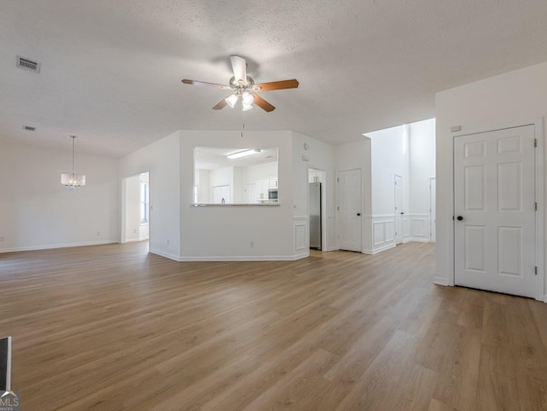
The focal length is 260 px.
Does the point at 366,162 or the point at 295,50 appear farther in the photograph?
the point at 366,162

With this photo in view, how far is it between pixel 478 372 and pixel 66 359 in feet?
9.41

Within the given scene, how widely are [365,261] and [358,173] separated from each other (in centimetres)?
225

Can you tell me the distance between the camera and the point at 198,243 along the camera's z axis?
5191 millimetres

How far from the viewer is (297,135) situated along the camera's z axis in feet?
18.0

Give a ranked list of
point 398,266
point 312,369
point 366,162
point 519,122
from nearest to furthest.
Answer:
1. point 312,369
2. point 519,122
3. point 398,266
4. point 366,162

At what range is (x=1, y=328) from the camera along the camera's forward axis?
7.44 feet

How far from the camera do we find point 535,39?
2.55 meters

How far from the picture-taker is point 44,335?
2161mm

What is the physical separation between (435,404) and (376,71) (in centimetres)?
313

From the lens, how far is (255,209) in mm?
5307

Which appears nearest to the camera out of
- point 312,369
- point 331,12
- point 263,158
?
point 312,369

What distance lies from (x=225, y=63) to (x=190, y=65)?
0.40 m

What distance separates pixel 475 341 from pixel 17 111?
6.71 m

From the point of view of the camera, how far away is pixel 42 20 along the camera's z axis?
2126mm

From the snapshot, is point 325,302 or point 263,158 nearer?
point 325,302

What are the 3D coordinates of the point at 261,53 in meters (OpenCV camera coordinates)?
(-0.13, -1.57, 2.64)

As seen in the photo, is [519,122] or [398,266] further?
[398,266]

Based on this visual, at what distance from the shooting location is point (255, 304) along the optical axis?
113 inches

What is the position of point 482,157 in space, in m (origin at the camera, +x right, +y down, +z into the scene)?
(2.67, -0.62, 3.37)

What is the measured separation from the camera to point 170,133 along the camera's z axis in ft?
17.8

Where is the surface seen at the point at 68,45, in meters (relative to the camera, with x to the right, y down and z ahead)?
(-2.02, -1.57, 2.46)

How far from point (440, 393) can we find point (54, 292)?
4243 millimetres
